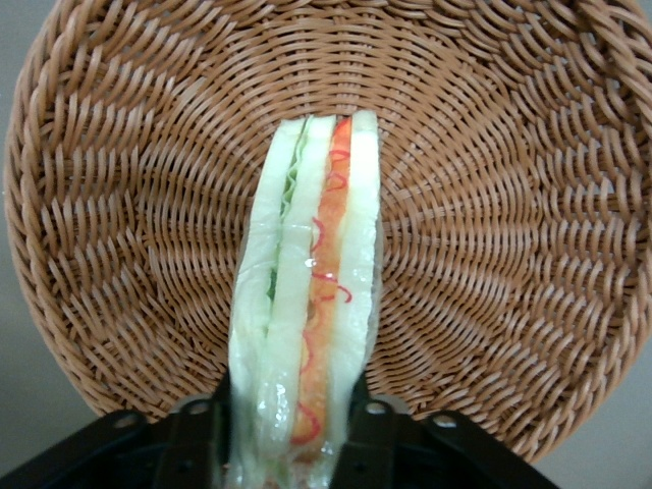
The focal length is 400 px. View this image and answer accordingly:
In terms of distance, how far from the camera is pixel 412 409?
23.3 centimetres

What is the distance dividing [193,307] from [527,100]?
0.206 meters

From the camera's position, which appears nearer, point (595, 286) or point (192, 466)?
point (192, 466)

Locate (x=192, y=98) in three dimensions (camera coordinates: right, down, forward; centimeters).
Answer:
(-6.8, -7.6, 19.7)

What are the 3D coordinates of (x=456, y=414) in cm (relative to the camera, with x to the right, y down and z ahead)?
(3.6, 4.6, 11.1)

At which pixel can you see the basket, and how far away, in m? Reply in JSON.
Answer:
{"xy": [510, 204], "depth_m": 0.204}

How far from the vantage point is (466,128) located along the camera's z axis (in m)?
0.195

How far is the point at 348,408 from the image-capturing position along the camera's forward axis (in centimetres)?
12.8

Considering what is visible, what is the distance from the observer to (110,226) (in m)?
0.206

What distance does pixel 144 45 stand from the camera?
0.172m

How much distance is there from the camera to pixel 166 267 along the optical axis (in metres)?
0.221

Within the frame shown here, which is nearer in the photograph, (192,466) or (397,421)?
(192,466)

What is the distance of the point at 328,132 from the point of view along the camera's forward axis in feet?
0.559

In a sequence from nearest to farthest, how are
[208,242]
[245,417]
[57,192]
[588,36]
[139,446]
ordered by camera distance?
[139,446], [245,417], [588,36], [57,192], [208,242]

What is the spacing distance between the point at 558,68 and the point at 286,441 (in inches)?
7.19

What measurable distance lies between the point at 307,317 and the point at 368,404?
0.035m

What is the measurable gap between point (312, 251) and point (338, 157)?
0.044m

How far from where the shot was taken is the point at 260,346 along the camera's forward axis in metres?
0.133

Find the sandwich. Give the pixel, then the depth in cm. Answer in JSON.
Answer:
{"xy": [305, 307], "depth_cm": 13.7}
